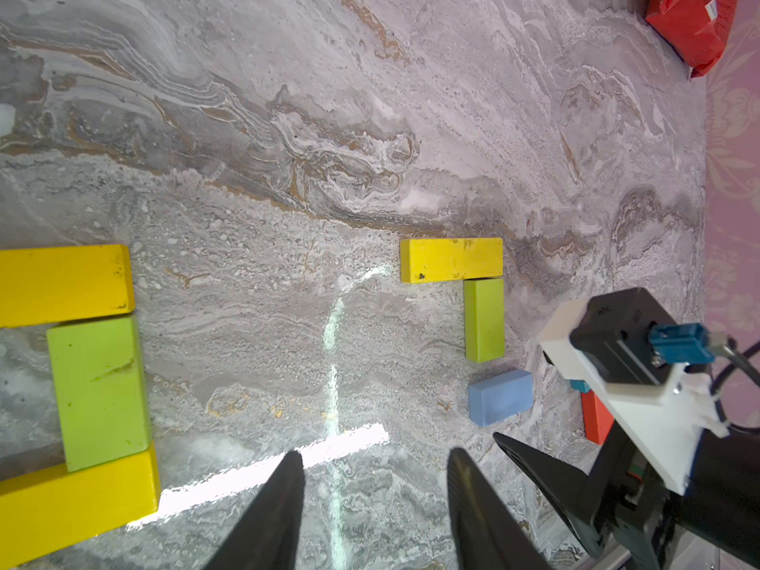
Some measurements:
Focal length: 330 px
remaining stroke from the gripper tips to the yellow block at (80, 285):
0.06 m
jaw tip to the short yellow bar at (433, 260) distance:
0.16 m
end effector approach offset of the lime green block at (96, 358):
0.05 m
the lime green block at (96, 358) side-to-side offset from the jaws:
0.12 m left
